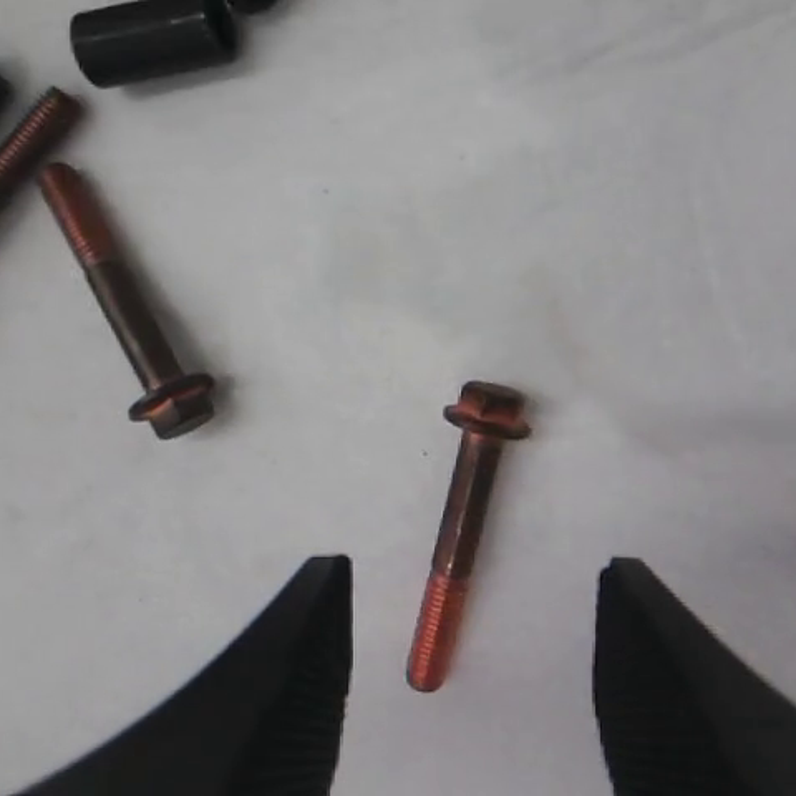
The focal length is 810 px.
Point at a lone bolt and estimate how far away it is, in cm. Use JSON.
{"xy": [466, 531], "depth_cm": 18.2}
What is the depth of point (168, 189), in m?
0.187
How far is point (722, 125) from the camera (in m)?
0.175
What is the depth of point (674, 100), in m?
0.176
